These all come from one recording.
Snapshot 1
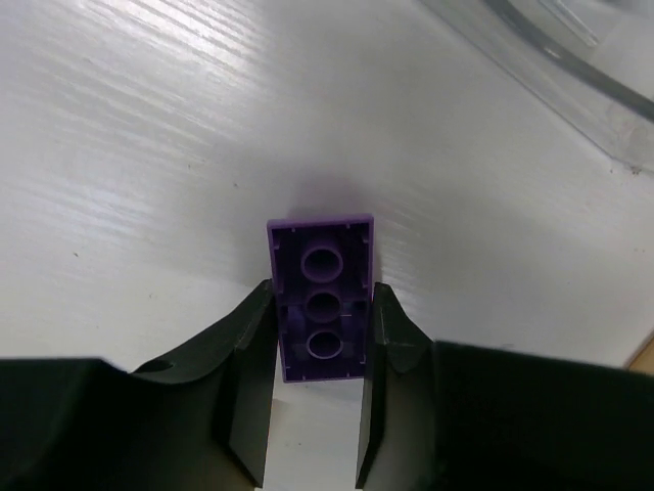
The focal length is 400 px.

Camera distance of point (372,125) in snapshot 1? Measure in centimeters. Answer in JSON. {"answer_cm": 12.9}
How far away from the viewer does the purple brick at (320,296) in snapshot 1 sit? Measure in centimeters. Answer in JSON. {"answer_cm": 13.4}
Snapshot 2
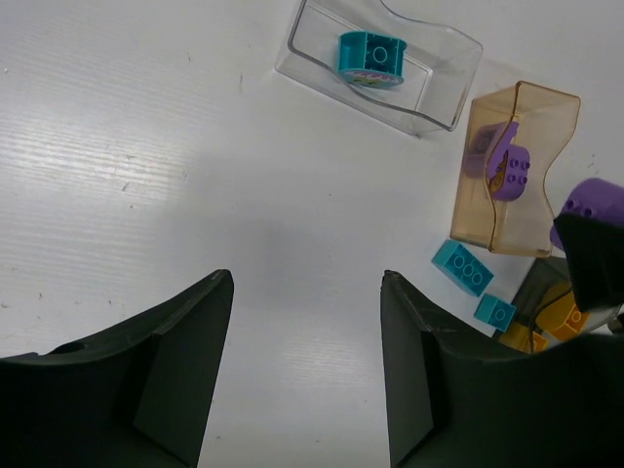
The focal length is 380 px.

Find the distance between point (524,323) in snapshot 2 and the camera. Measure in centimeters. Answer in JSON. {"answer_cm": 46.3}
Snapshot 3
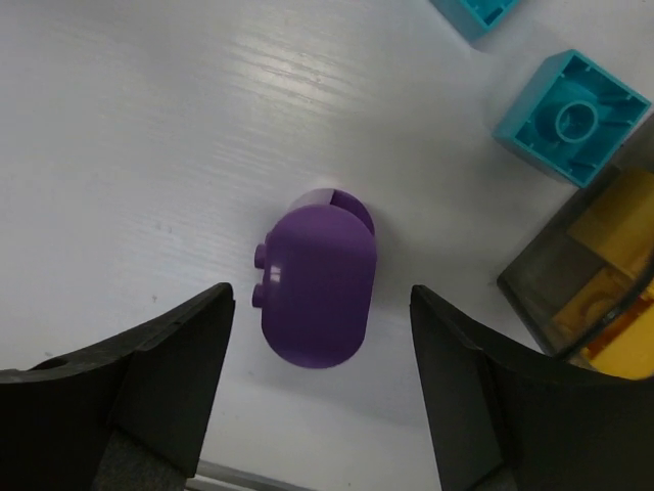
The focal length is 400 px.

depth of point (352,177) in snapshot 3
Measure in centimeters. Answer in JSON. {"answer_cm": 15.8}
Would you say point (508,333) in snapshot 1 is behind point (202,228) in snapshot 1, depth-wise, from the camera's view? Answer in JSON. {"answer": true}
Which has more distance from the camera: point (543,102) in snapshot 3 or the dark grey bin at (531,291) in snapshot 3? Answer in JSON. {"answer": "dark grey bin at (531,291) in snapshot 3"}
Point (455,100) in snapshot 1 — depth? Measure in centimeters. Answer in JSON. {"answer_cm": 12.8}
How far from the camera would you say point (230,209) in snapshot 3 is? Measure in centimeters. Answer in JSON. {"answer_cm": 16.5}
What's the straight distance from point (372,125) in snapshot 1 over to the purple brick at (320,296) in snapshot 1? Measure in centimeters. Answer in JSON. {"answer_cm": 5.8}
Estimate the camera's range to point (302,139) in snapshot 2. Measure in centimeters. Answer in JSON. {"answer_cm": 35.6}
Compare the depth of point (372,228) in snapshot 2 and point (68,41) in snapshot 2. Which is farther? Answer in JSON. {"answer": "point (372,228) in snapshot 2"}
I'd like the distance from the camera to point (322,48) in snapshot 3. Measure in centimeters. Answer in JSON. {"answer_cm": 14.4}
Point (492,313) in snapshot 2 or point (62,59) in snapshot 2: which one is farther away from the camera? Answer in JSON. {"answer": "point (492,313) in snapshot 2"}
